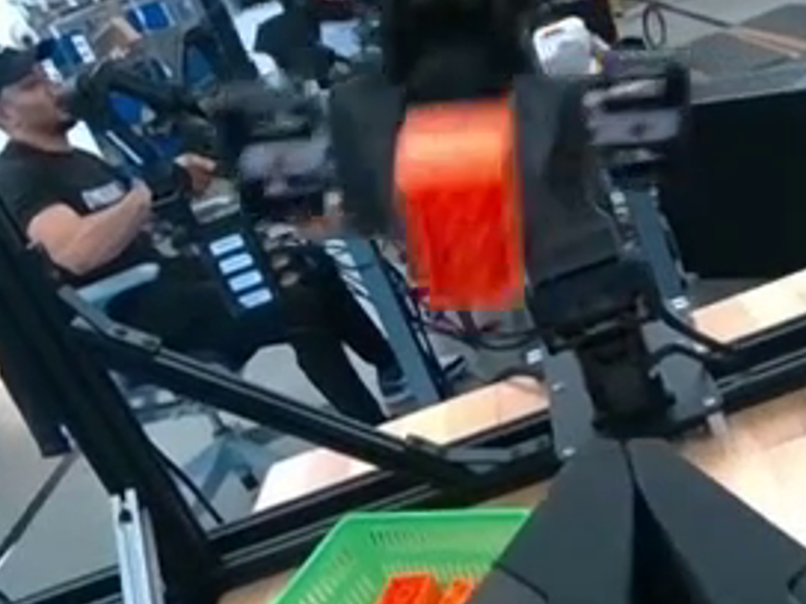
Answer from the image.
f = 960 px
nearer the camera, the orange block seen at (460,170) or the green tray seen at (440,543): the orange block
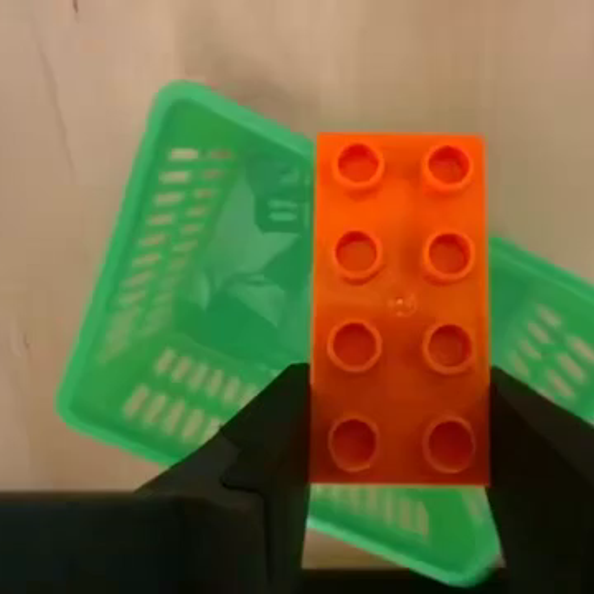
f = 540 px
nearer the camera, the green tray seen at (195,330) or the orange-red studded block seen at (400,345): the orange-red studded block
